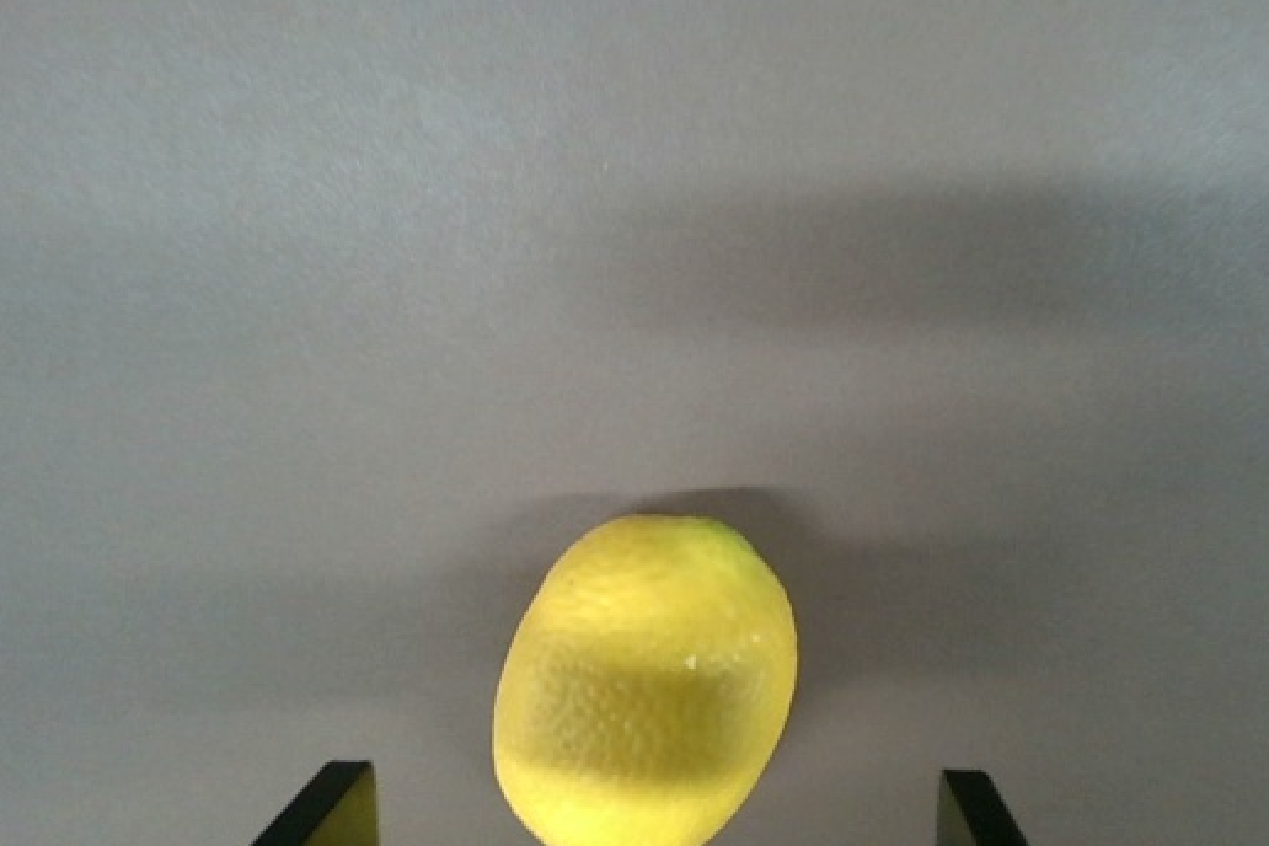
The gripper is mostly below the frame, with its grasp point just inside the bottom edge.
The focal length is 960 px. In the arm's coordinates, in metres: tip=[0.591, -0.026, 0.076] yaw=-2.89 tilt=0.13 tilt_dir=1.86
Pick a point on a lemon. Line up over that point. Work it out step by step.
Lemon: at (648, 679)
Spot straight below the gripper: (664, 752)
Gap right in the image ≈ -0.003 m
Gap up in the image ≈ 0.014 m
Image right, in the arm's axes = (cos(yaw), sin(yaw)) = (cos(-2.89), sin(-2.89)) = (-0.969, -0.249)
Image up, in the arm's axes = (-sin(yaw), cos(yaw)) = (0.249, -0.969)
Move = gap right · image right + gap up · image up = -0.003 · (-0.969, -0.249) + 0.014 · (0.249, -0.969) = (0.006, -0.013) m
Goal = tip + move = (0.591, -0.026) + (0.006, -0.013) = (0.597, -0.039) m
Length of the move = √(0.006² + (-0.013)²) = 0.014 m
Lined up before moving (within 0.02 m)? 0.014 < 0.02, so yes
